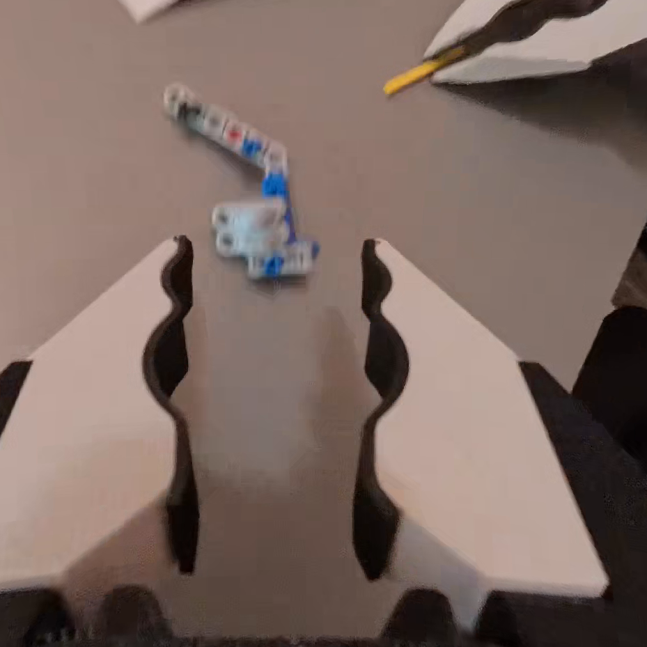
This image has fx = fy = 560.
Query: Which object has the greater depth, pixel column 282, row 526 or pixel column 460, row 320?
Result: pixel column 282, row 526
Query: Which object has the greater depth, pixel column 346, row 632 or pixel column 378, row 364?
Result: pixel column 346, row 632
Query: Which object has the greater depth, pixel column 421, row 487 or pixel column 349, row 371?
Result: pixel column 349, row 371
